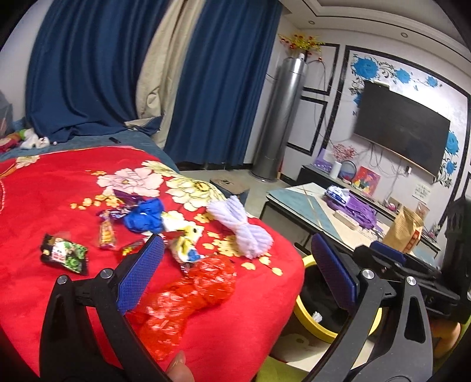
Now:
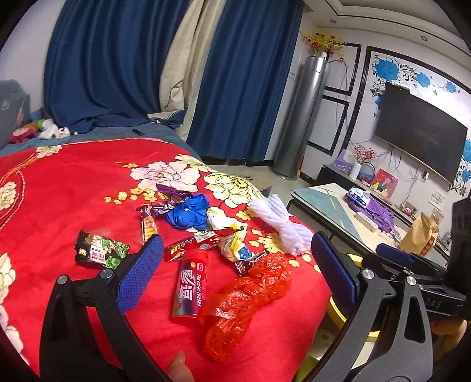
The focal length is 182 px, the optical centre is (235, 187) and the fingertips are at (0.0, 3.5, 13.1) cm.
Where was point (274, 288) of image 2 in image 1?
[210, 291]
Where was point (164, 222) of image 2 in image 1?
[123, 226]
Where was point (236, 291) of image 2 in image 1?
[169, 291]
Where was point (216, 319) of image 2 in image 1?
[147, 318]
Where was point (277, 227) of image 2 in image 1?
[233, 229]
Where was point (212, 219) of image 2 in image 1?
[165, 222]
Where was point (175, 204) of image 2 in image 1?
[130, 208]
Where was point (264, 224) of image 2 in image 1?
[222, 226]
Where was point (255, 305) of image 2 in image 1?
[188, 306]
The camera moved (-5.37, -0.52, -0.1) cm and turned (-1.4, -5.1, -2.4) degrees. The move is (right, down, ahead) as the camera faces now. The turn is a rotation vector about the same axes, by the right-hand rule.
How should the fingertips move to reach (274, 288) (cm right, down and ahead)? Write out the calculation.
Same point in image 1: (210, 291)
Lens distortion: too large to triangulate
Depth by eye ≈ 16.0 cm
Right of the camera ≈ 4.0 cm
Down from the camera ≈ 10.3 cm
Offset = (right, down, depth) - fingertips = (4.0, 10.3, 16.0) - (0.0, 3.5, 13.1) = (4.0, 6.8, 2.9) cm
Between the fingers? no
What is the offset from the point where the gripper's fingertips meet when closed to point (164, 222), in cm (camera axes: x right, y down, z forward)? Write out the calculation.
Same point in image 1: (123, 226)
Lens distortion: too large to triangulate
Depth by eye ≈ 27.8 cm
Right of the camera ≈ -11.5 cm
Down from the camera ≈ 5.8 cm
Offset = (right, down, depth) - fingertips = (-11.5, 5.8, 27.8) - (0.0, 3.5, 13.1) = (-11.5, 2.3, 14.7) cm
Between the fingers? no
